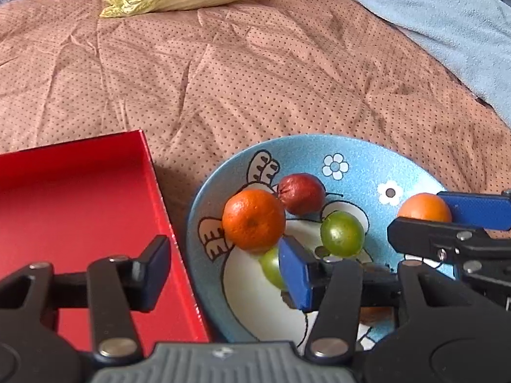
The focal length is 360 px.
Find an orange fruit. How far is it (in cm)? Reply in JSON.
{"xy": [255, 217], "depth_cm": 22.2}
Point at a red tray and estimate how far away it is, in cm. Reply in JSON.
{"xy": [71, 204], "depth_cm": 24.8}
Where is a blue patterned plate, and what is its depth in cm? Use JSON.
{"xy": [368, 180], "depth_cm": 28.3}
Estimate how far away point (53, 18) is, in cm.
45.7
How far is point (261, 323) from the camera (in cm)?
19.9
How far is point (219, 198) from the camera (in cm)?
25.2
